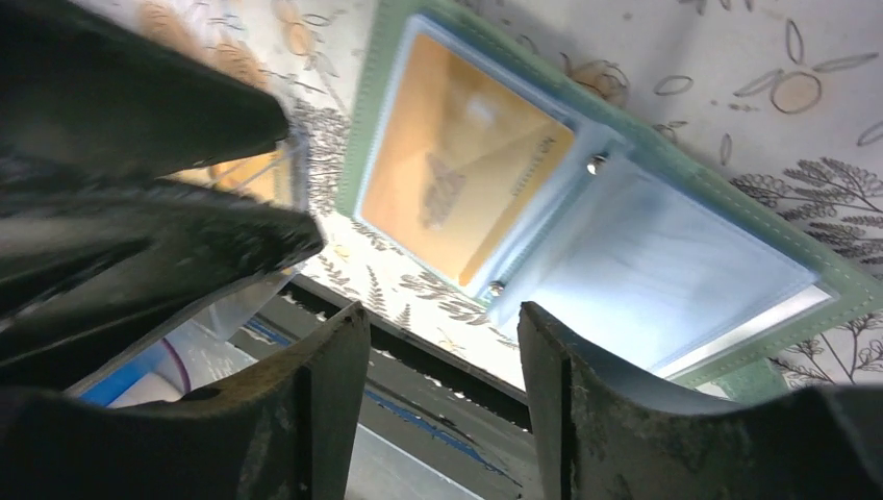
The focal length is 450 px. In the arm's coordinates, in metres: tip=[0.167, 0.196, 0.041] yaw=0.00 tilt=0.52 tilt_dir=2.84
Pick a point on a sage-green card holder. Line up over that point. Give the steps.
Sage-green card holder: pixel (635, 244)
Going straight down, the gripper lands at: (484, 254)
Error right in the picture ≈ 0.049 m
Error up in the picture ≈ 0.019 m
Picture right, in the arm's axes = (cos(yaw), sin(yaw)) = (cos(0.00), sin(0.00)) = (1.000, 0.000)
Picture up, in the arm's axes = (-sin(yaw), cos(yaw)) = (0.000, 1.000)
Move = error right * picture right + error up * picture up = 0.049 * (1.000, 0.000) + 0.019 * (0.000, 1.000) = (0.049, 0.019) m
New position = tip + move = (0.167, 0.196) + (0.049, 0.019) = (0.216, 0.215) m
Distance to move = sqrt(0.049^2 + 0.019^2) = 0.053 m
Already lined up (within 0.02 m)? 0.053 >= 0.02, so no
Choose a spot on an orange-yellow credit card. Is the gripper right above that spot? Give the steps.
Orange-yellow credit card: pixel (473, 150)
Going straight down, the gripper lands at: (484, 254)
Error right in the picture ≈ -0.006 m
Error up in the picture ≈ 0.042 m
Picture right, in the arm's axes = (cos(yaw), sin(yaw)) = (cos(0.00), sin(0.00)) = (1.000, 0.000)
Picture up, in the arm's axes = (-sin(yaw), cos(yaw)) = (0.000, 1.000)
Move = error right * picture right + error up * picture up = -0.006 * (1.000, 0.000) + 0.042 * (0.000, 1.000) = (-0.006, 0.042) m
New position = tip + move = (0.167, 0.196) + (-0.006, 0.042) = (0.161, 0.238) m
Distance to move = sqrt((-0.006)^2 + 0.042^2) = 0.042 m
Lined up (within 0.02 m)? 0.042 >= 0.02, so no
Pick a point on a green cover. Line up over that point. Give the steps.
Green cover: pixel (848, 283)
Going straight down, the gripper lands at: (484, 254)
Error right in the picture ≈ 0.104 m
Error up in the picture ≈ 0.026 m (as if seen from straight overhead; perspective puts the point's pixel below the landing spot)
Picture right, in the arm's axes = (cos(yaw), sin(yaw)) = (cos(0.00), sin(0.00)) = (1.000, 0.000)
Picture up, in the arm's axes = (-sin(yaw), cos(yaw)) = (0.000, 1.000)
Move = error right * picture right + error up * picture up = 0.104 * (1.000, 0.000) + 0.026 * (0.000, 1.000) = (0.104, 0.026) m
New position = tip + move = (0.167, 0.196) + (0.104, 0.026) = (0.271, 0.222) m
Distance to move = sqrt(0.104^2 + 0.026^2) = 0.107 m
Already lined up (within 0.02 m)? 0.107 >= 0.02, so no
